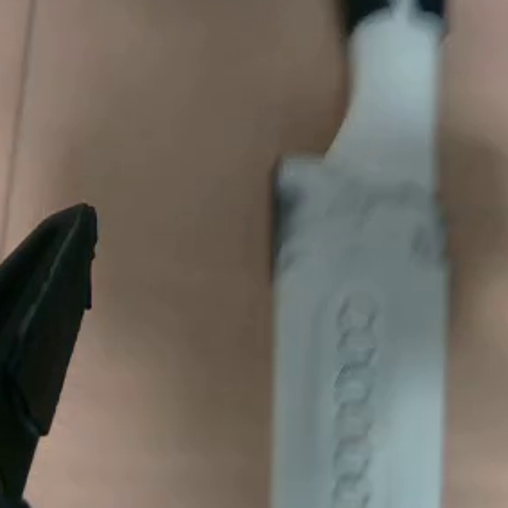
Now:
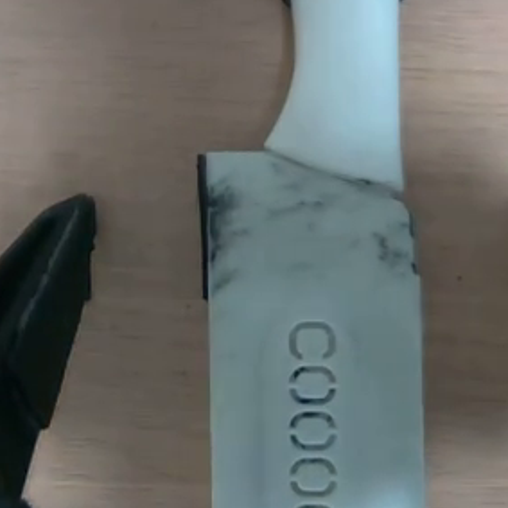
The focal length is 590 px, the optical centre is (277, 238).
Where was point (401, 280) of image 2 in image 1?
[431, 268]
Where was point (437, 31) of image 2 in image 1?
[468, 64]
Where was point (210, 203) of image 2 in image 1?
[282, 201]
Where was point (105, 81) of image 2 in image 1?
[199, 94]
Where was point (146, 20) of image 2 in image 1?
[233, 47]
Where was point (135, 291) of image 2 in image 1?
[217, 262]
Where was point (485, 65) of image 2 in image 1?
[506, 93]
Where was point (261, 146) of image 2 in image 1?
[321, 151]
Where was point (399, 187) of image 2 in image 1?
[432, 189]
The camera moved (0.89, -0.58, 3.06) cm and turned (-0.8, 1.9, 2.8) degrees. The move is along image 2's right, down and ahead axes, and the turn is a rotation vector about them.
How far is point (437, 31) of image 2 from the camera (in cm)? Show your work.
Match in image 1: (468, 64)
Lens distortion: small
Corrected for the turn = (468, 64) rotated by (0.8, -1.9, -2.8) degrees = (439, 48)
Disparity in y = 48 − 31 = 17 px
Pixels from centre = 48 − 238 = -190 px
Depth = (focal length × move down − pixels from centre × move ahead) ÷ disparity = (590 × (-0.58) − (-190) × 3.06) ÷ 17 = (-342.2 − (-581.4)) ÷ 17 = 239.2 ÷ 17 = 14.1 cm
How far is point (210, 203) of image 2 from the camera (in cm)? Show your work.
Match in image 1: (282, 201)
Lens distortion: small
Corrected for the turn = (282, 201) rotated by (0.8, -1.9, -2.8) degrees = (260, 193)
Disparity in x = 260 − 210 = 50 px
Pixels from centre = 260 − 277 = -17 px
Depth = (focal length × move right − pixels from centre × move ahead) ÷ disparity = (590 × 0.89 − (-17) × 3.06) ÷ 50 = (525.1 − (-52.02)) ÷ 50 = 577.12 ÷ 50 = 11.5 cm
